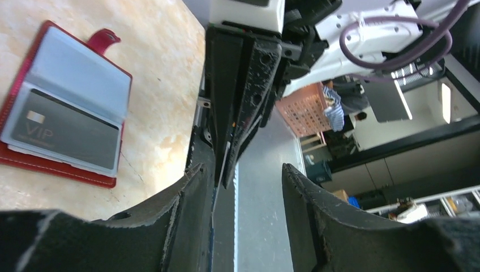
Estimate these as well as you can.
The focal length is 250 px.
Operator: The distance from the gripper fingertips to the grey VIP card is what? No need to be exact. Spell it out.
Robot: eighteen centimetres
Operator: Does the end effector need a leftward or rightward shift to align with the red card holder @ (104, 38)?
Robot: left
Operator: How far is the red card holder beyond where the jaws currently end, along the gripper axis? No need to be exact. Spell it out.
Robot: eighteen centimetres
